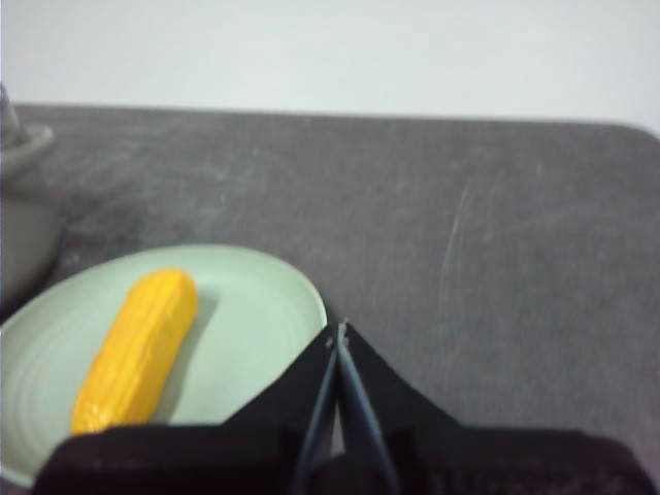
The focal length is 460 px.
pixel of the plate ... (258,309)
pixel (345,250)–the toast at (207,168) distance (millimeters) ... No toast in this image.
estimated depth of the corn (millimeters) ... 255
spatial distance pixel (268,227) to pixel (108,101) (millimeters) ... 560
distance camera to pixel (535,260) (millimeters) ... 389
